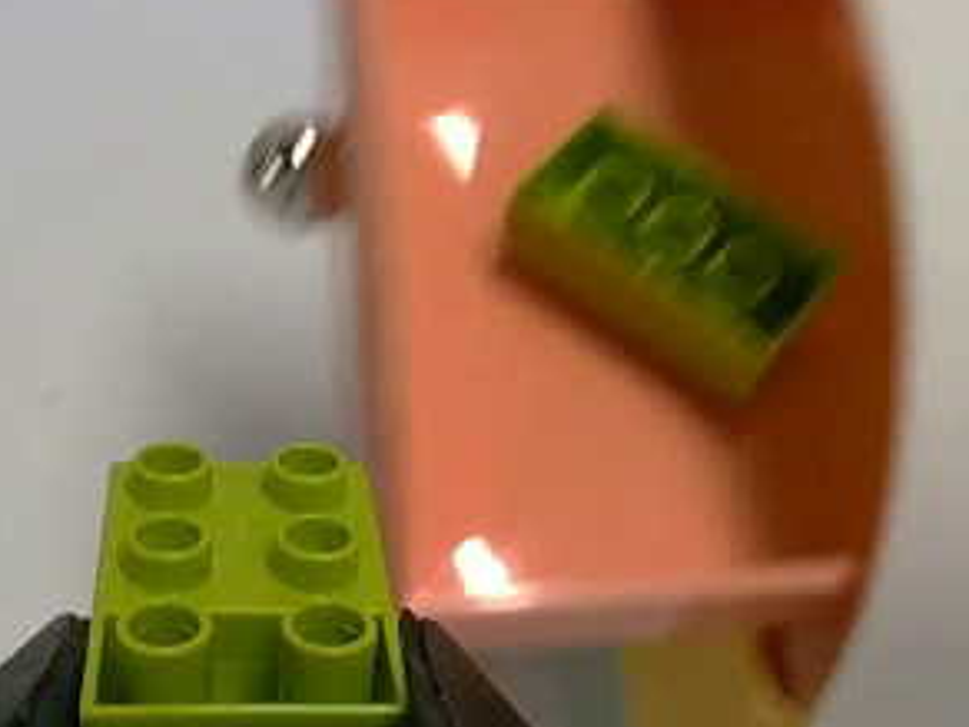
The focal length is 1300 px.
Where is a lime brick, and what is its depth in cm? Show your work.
Pixel: (625, 220)
Endpoints: (541, 166), (791, 336)
Apparent span = sqrt((791 - 541)^2 + (336 - 166)^2) = 302 px
True span: about 6.4 cm
Depth = focal length * true span / apparent span = 1300 * 6.4 / 302 = 27.5 cm
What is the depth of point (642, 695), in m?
0.319
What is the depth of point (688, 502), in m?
0.262
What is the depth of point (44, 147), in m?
0.530
